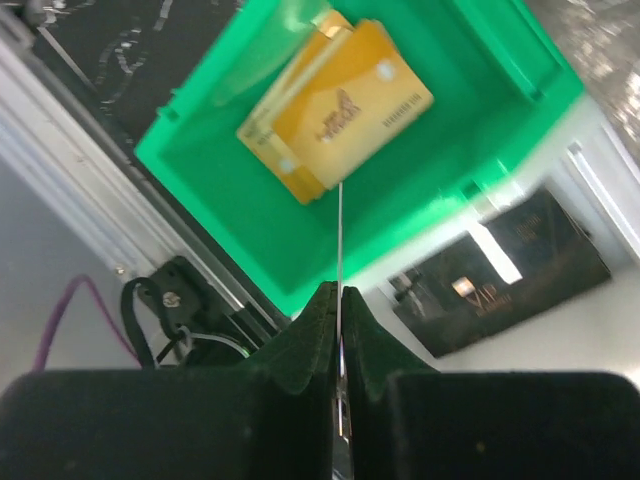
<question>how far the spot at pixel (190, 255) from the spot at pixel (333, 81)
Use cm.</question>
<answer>19.4 cm</answer>
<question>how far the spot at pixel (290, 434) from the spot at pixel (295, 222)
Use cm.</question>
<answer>22.4 cm</answer>
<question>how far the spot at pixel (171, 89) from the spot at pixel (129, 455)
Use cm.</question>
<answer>30.1 cm</answer>
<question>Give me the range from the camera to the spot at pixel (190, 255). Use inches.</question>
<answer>14.2 in</answer>
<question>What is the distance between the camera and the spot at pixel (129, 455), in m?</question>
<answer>0.030 m</answer>
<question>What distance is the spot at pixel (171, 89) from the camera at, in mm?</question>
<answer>294 mm</answer>
